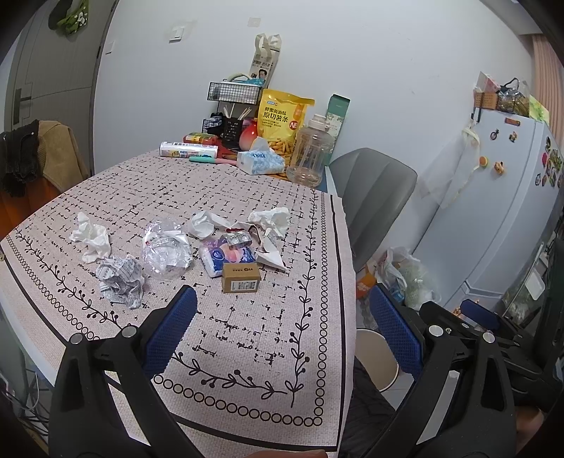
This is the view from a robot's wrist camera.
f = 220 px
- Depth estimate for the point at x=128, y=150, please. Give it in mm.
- About 1212 millimeters from the camera.
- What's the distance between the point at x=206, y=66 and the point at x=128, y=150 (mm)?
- roughly 828 millimeters
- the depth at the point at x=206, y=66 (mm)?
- Approximately 912 millimeters.
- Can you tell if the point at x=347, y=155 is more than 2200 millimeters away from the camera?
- No
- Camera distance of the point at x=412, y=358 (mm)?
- 63 millimeters from the camera.
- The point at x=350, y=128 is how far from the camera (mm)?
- About 982 millimeters.
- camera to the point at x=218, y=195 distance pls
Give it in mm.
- The depth is 491 millimeters.
